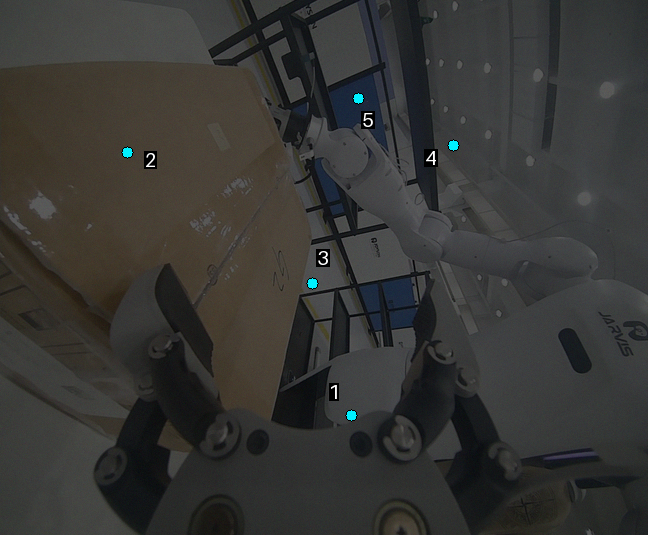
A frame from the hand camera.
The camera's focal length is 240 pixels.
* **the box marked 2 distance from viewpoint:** 0.11 m
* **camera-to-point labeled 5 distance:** 2.53 m
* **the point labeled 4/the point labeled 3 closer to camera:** the point labeled 3
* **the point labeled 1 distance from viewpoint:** 0.51 m
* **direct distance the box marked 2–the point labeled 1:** 0.56 m
